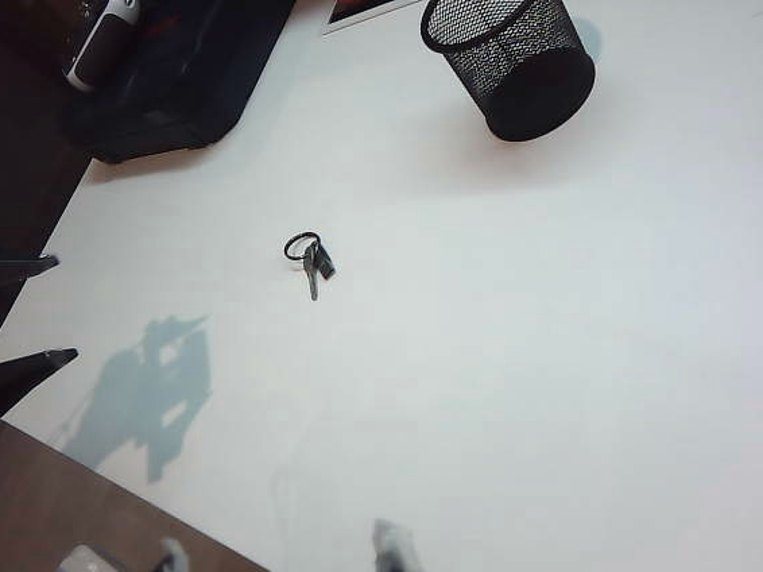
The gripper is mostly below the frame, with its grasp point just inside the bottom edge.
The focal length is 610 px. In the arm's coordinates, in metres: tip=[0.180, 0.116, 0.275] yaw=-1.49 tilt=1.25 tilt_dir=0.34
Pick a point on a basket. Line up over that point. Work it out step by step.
Basket: pixel (510, 61)
Spot straight below the gripper: below the picture
Error right in the picture ~ 0.008 m
Error up in the picture ~ 0.356 m
Picture right, in the arm's axes = (cos(yaw), sin(yaw)) = (cos(-1.49), sin(-1.49)) = (0.081, -0.997)
Picture up, in the arm's axes = (-sin(yaw), cos(yaw)) = (0.997, 0.081)
Move = error right * picture right + error up * picture up = 0.008 * (0.081, -0.997) + 0.356 * (0.997, 0.081) = (0.356, 0.021) m
New position = tip + move = (0.180, 0.116) + (0.356, 0.021) = (0.536, 0.137) m
Length of the move = sqrt(0.356**2 + 0.021**2) = 0.357 m
Lined up already (within 0.02 m)? 0.357 >= 0.02, so no
